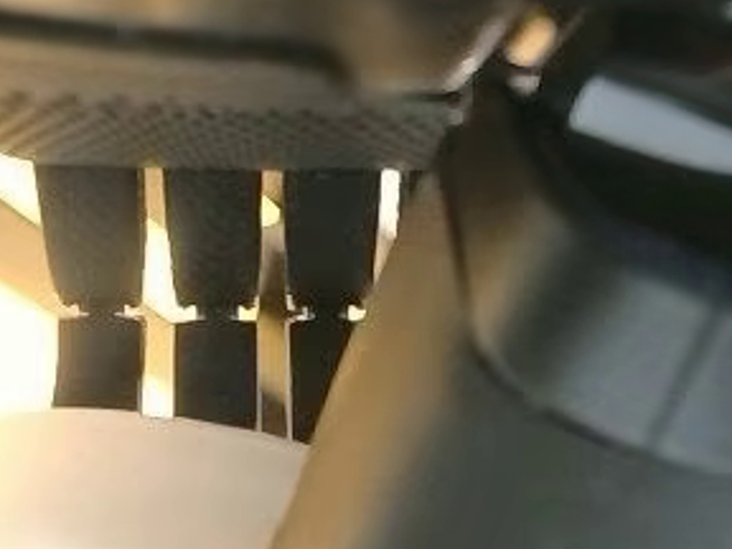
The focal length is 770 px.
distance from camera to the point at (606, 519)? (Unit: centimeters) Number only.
6.0
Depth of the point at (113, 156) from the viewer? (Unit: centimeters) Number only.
8.6
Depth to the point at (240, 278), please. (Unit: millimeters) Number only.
139
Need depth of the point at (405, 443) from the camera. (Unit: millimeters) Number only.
60
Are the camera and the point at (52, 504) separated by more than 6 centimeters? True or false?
True.
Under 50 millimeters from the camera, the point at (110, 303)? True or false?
False.
